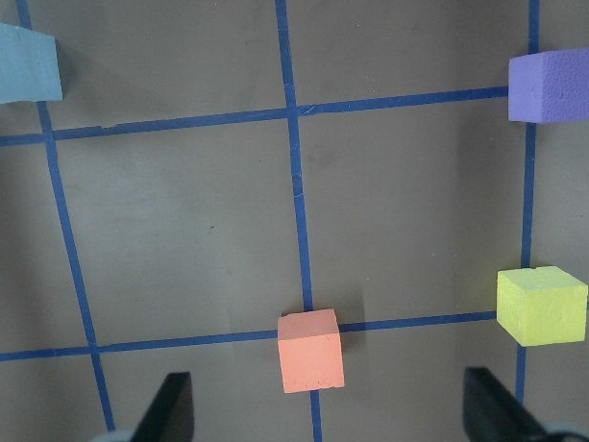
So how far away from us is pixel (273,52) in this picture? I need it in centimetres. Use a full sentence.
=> The z-distance from the camera to pixel (273,52) is 42.8 centimeters.
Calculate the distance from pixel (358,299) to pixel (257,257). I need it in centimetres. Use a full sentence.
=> The distance from pixel (358,299) to pixel (257,257) is 12.0 centimeters.
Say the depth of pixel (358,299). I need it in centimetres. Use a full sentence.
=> From the viewpoint of this photo, pixel (358,299) is 49.1 centimeters away.
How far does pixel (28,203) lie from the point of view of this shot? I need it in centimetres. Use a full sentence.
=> The range from the camera to pixel (28,203) is 46.1 centimeters.
